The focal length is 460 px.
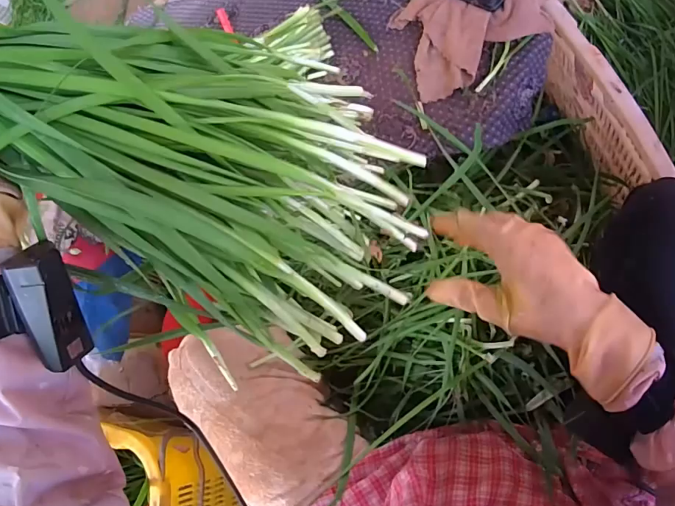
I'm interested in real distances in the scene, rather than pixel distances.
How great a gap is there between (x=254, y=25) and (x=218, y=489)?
0.73m

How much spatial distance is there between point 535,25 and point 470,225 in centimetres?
30.1

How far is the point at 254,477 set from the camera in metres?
0.42

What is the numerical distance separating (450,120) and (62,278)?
41.0 cm

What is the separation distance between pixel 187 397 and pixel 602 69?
595mm

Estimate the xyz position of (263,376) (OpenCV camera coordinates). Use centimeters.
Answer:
(-7.6, 13.1, 46.2)

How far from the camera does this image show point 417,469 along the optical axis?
1.146 feet

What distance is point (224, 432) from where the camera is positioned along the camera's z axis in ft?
1.42

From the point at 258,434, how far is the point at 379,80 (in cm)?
41.9

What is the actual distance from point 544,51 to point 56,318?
21.62 inches

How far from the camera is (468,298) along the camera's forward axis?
0.32 m

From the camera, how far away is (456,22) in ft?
1.55

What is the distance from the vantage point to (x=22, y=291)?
18.6 centimetres

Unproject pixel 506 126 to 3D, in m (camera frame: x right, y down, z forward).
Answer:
(0.192, -0.139, 0.470)

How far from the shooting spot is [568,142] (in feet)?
2.13

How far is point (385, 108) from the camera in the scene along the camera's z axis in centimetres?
50.2

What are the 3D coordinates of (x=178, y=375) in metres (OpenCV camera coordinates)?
(-0.169, 0.133, 0.455)

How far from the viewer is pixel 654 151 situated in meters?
0.38
